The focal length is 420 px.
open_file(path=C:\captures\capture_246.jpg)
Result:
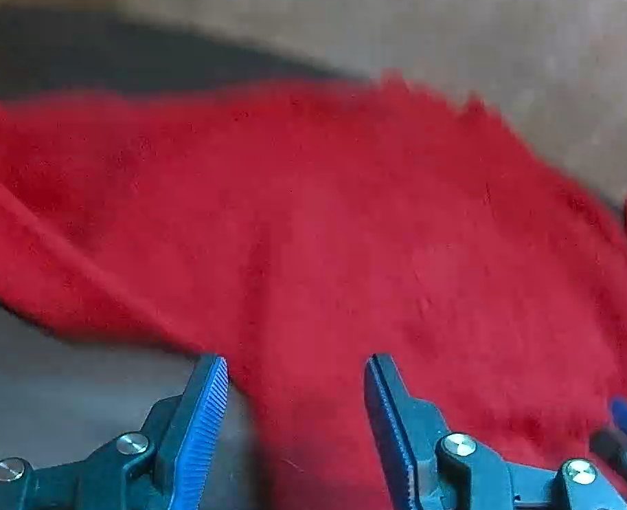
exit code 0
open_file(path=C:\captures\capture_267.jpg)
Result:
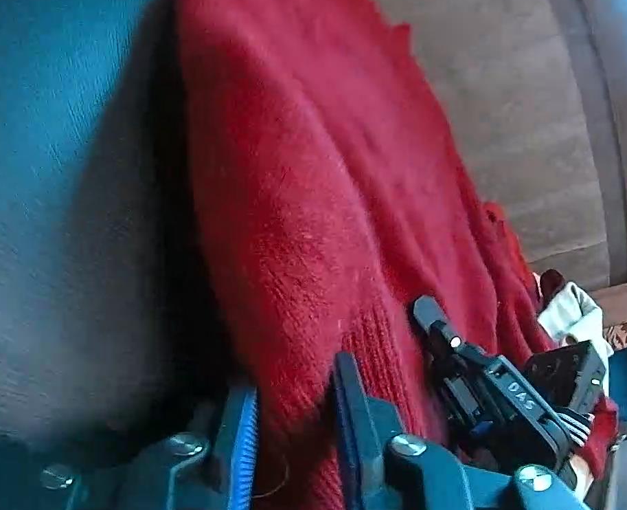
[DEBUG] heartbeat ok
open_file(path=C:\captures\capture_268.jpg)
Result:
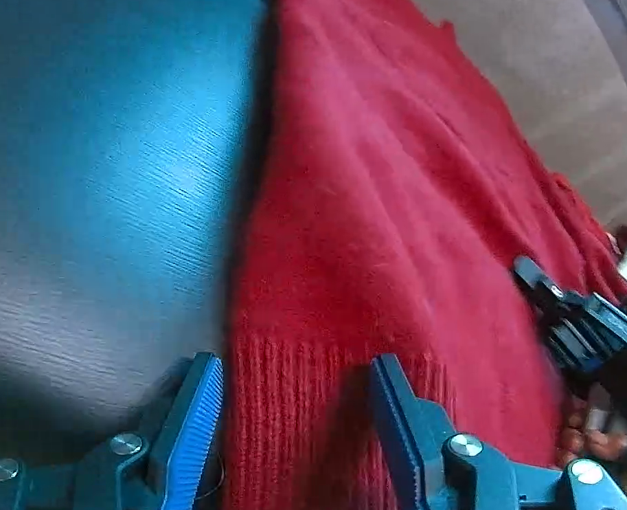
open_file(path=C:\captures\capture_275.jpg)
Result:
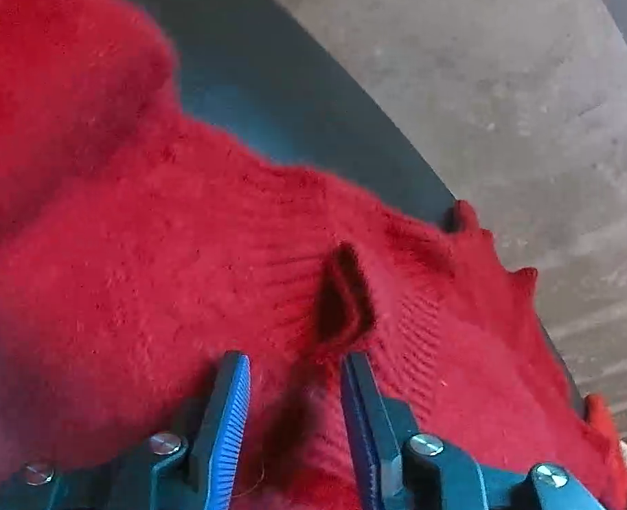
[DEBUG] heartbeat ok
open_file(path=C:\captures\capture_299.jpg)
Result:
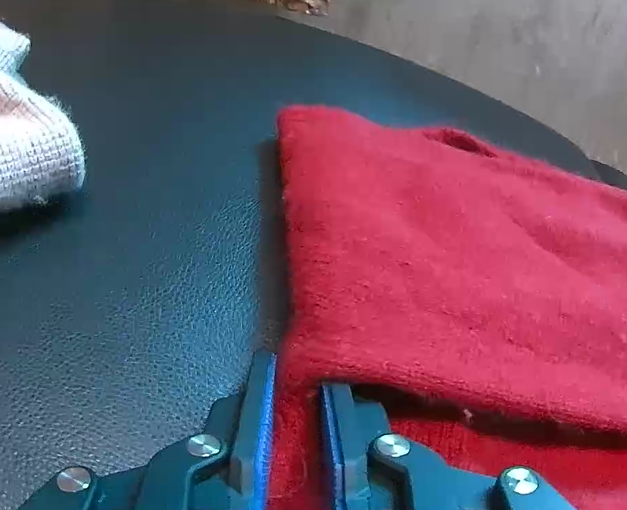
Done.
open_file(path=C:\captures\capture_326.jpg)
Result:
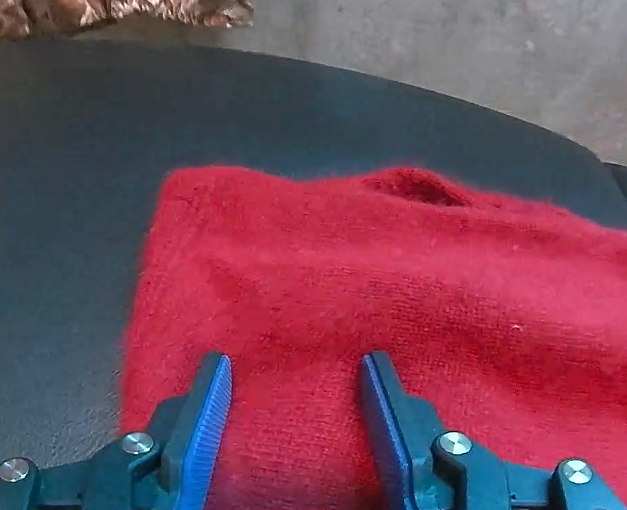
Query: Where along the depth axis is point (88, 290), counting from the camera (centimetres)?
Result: 12.7
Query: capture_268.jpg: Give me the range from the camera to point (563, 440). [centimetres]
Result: 23.6
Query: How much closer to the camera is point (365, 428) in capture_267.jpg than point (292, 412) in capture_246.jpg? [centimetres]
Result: 9.4
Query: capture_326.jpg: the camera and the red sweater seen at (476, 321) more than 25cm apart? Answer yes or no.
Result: no
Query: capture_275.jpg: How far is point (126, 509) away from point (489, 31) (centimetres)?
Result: 46.4
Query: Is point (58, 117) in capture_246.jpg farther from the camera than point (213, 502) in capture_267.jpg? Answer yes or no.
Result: yes
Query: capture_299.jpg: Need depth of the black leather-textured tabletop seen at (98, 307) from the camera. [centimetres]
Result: 11.8
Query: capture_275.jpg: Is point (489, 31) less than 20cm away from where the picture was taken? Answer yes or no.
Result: no
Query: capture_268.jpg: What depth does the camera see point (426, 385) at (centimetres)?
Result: 13.0
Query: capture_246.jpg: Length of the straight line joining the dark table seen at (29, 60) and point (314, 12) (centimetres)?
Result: 35.2
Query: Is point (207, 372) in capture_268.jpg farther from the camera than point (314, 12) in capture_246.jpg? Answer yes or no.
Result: no
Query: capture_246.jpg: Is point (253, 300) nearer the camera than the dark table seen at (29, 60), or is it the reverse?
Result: point (253, 300)
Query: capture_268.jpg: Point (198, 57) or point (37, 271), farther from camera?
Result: point (198, 57)
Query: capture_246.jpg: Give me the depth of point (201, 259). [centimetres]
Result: 21.9
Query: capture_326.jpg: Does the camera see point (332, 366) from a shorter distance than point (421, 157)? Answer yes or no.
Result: yes
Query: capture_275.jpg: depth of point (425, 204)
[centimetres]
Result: 28.6
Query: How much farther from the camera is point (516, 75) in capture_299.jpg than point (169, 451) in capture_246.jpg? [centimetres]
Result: 42.2
